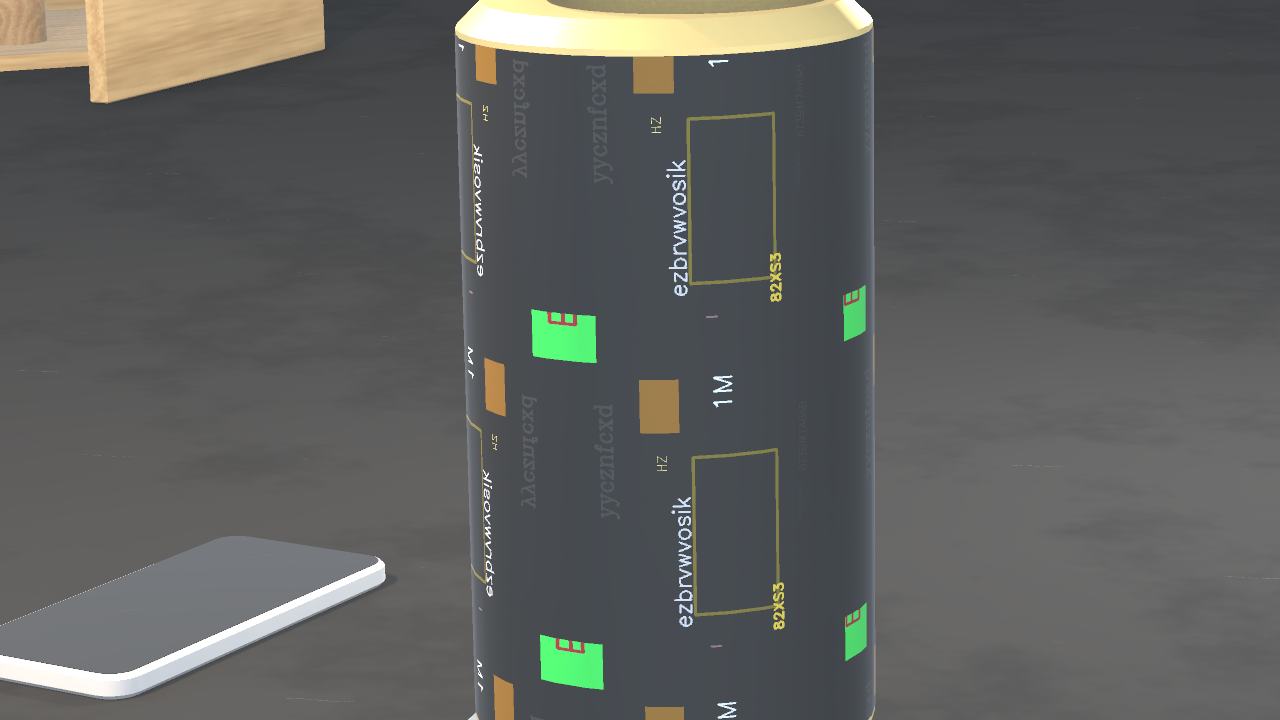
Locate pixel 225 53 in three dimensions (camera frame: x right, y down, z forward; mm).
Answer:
(-293, -217, 2369)

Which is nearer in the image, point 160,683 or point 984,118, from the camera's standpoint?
point 160,683

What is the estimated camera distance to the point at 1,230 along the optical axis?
5.932ft

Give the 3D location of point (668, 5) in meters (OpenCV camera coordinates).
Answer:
(0.004, -0.053, 0.505)

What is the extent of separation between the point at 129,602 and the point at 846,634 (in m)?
0.606

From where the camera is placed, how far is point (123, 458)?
4.338 ft

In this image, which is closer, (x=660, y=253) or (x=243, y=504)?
(x=660, y=253)

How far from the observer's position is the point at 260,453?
1.326 meters

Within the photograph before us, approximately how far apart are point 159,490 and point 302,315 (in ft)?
1.033

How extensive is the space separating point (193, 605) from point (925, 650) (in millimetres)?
240

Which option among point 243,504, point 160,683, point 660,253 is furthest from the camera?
point 243,504

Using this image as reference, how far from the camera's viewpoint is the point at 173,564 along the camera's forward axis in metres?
1.146

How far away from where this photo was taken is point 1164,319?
1537 mm

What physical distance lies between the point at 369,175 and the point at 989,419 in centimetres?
68.4

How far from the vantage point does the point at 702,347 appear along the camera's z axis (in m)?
0.508

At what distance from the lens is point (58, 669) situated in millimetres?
1038

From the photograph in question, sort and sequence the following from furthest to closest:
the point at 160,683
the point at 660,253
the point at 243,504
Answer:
the point at 243,504
the point at 160,683
the point at 660,253

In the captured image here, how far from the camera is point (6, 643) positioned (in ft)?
3.486

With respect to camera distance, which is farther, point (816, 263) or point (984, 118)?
point (984, 118)

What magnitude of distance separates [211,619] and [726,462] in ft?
1.950

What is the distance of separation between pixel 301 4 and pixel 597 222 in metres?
1.980

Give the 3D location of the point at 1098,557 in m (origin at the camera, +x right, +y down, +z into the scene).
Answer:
(0.159, 0.069, 1.163)

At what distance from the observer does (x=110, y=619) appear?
1.086 metres
